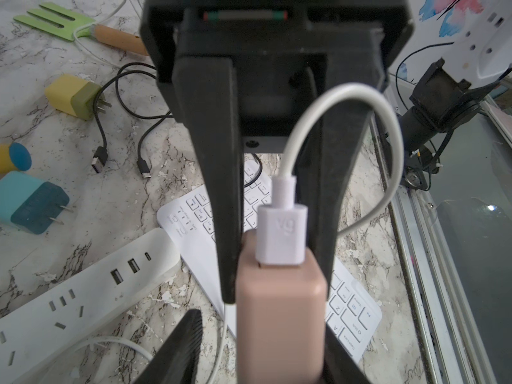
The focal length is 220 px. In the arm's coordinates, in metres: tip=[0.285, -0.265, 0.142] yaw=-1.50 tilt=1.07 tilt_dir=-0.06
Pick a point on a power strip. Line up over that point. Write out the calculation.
Power strip: pixel (0, 355)
Spot straight below the gripper: (249, 317)
Offset right in the image ~ -0.144 m
Offset up in the image ~ -0.015 m
Image right, in the arm's axes = (cos(yaw), sin(yaw)) = (cos(-1.50), sin(-1.50)) = (0.071, -0.997)
Image up, in the arm's axes = (-sin(yaw), cos(yaw)) = (0.997, 0.071)
Move = offset right * image right + offset up * image up = -0.144 * (0.071, -0.997) + (-0.015) * (0.997, 0.071) = (-0.025, 0.143) m
Goal = tip + move = (0.285, -0.265) + (-0.025, 0.143) = (0.260, -0.122) m
Length of the move = sqrt((-0.025)**2 + 0.143**2) = 0.145 m
Lined up to begin with (within 0.02 m)? 0.145 >= 0.02, so no
